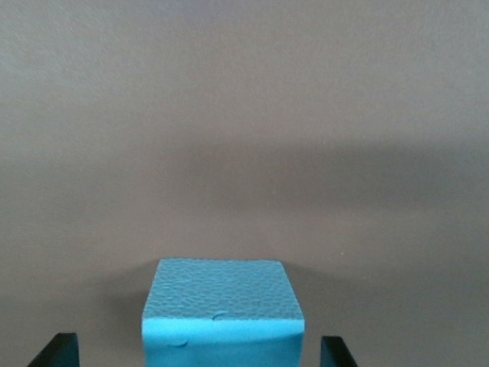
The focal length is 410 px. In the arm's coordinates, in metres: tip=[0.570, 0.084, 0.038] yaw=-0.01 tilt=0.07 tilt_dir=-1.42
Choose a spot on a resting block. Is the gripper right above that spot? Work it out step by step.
Resting block: at (221, 320)
Where the gripper would land: (203, 345)
Gap right in the picture ≈ 0.007 m
Gap up in the picture ≈ 0.017 m
Picture right, in the arm's axes = (cos(yaw), sin(yaw)) = (cos(-0.01), sin(-0.01)) = (1.000, -0.010)
Picture up, in the arm's axes = (-sin(yaw), cos(yaw)) = (0.010, 1.000)
Move = gap right × picture right + gap up × picture up = 0.007 × (1.000, -0.010) + 0.017 × (0.010, 1.000) = (0.007, 0.017) m
New position = tip + move = (0.570, 0.084) + (0.007, 0.017) = (0.577, 0.101) m
Distance to move = √(0.007² + 0.017²) = 0.018 m
Lined up (within 0.02 m)? 0.018 < 0.02, so yes
